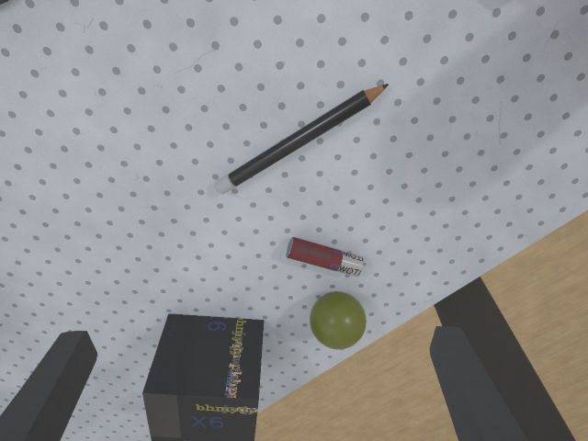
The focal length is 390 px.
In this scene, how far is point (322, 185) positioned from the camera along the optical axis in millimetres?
237

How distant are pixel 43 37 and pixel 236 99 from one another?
0.095 m

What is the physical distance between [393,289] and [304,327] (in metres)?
0.077

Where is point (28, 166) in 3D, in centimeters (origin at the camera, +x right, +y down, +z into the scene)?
(-15.4, -3.1, 22.8)

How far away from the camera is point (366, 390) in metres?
1.576

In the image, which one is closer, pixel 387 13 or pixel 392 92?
pixel 387 13

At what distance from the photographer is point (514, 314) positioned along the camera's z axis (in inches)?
52.24

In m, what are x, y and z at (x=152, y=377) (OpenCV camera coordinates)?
(-0.092, 0.102, 0.255)

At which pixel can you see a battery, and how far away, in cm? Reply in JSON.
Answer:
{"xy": [324, 256], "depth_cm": 25.3}

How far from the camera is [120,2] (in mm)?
181

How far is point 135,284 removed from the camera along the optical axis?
28.2 cm

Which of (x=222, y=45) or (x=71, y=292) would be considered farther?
(x=71, y=292)

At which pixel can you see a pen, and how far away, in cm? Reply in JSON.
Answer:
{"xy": [299, 139], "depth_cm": 21.1}

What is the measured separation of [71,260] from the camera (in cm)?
26.9

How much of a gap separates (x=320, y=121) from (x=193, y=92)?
0.068 meters

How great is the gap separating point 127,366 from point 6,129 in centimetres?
21.4

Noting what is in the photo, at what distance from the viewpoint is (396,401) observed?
5.317ft

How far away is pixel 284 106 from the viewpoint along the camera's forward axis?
0.687 feet

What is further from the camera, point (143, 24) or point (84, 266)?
point (84, 266)

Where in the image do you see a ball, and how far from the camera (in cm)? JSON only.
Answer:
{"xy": [337, 320], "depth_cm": 25.8}

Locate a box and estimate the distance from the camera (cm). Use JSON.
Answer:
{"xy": [205, 379], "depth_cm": 25.8}
